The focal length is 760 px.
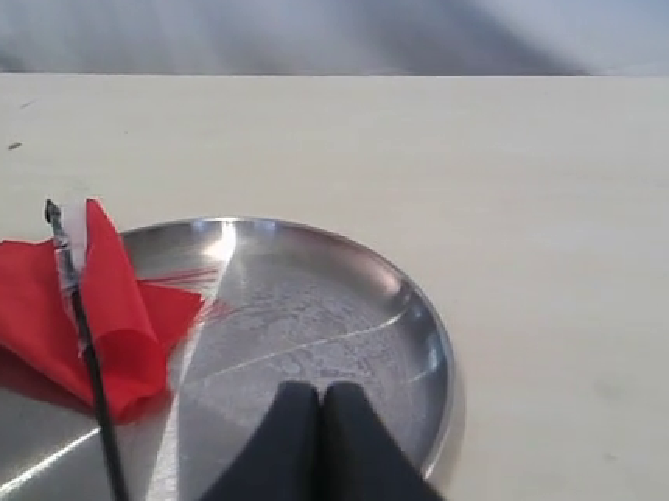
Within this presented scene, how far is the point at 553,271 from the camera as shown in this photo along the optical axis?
1.461 feet

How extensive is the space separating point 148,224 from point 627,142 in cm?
34.6

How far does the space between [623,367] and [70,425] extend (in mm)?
265

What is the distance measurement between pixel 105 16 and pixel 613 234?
2.874 feet

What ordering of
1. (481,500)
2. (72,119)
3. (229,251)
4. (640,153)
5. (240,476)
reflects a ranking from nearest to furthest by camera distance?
(240,476) → (481,500) → (229,251) → (640,153) → (72,119)

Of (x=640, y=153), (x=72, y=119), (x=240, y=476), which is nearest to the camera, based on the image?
(x=240, y=476)

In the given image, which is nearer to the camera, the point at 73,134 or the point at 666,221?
the point at 666,221

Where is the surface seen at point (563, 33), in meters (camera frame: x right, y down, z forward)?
(0.287, -0.272, 0.979)

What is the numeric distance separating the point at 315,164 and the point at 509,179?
139 millimetres

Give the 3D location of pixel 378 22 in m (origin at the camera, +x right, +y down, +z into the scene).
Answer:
(0.059, -0.303, 1.022)

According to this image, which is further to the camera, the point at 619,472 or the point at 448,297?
the point at 448,297

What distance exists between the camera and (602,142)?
56.9 cm

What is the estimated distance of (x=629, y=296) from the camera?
424 mm

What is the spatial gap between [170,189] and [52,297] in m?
0.156

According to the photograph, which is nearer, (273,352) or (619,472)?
(619,472)

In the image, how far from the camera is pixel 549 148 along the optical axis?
565 millimetres

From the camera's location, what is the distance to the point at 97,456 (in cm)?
34.1

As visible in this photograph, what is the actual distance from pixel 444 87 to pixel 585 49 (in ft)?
1.319

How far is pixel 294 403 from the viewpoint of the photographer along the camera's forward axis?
0.107 metres

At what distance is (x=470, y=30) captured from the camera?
1003 millimetres

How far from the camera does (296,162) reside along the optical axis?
0.571 meters

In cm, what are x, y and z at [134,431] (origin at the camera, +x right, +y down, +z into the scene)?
(-9.3, 8.4, 35.4)

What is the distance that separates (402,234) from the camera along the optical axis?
48.4 cm
